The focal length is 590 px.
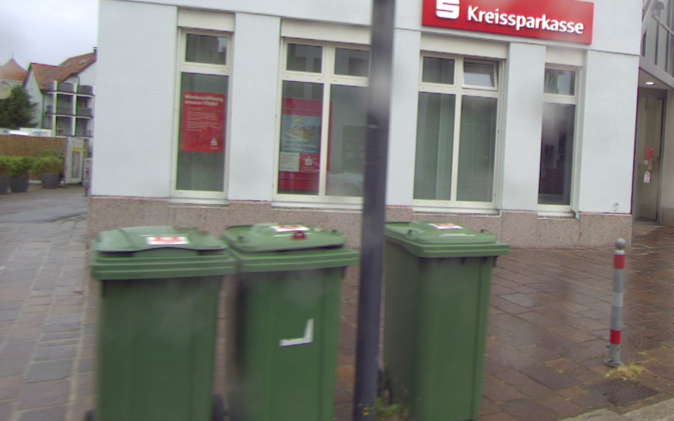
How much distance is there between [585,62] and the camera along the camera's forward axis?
30.3ft

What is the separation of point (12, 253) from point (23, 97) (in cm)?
7390

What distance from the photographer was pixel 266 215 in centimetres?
880

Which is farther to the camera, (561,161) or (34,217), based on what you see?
(34,217)

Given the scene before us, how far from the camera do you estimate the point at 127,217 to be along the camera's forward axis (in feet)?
28.0

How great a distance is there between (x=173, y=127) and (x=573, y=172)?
20.8ft

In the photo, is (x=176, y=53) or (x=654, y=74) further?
(x=654, y=74)

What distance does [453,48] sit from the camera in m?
9.02

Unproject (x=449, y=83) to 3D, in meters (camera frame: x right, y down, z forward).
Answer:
(1.80, -1.95, 9.22)

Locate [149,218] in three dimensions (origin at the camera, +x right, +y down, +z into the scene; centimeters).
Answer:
(-258, 10, 859)

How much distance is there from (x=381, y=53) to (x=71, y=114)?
86290 mm

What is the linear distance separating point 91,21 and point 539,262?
7445mm

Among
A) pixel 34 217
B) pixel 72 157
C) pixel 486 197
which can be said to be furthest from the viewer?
pixel 72 157

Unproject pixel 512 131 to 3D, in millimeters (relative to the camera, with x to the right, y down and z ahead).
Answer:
(2805, -1202, 9154)

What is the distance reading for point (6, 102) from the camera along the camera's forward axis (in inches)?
2819

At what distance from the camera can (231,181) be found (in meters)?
8.71

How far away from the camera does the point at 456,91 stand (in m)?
9.23

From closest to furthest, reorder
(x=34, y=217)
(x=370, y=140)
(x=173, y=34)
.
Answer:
(x=370, y=140)
(x=173, y=34)
(x=34, y=217)

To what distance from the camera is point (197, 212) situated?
864 centimetres

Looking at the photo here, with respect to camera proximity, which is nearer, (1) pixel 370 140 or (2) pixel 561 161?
(1) pixel 370 140

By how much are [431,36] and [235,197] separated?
3.79 m

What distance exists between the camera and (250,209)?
877cm

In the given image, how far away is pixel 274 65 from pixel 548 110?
15.1 ft
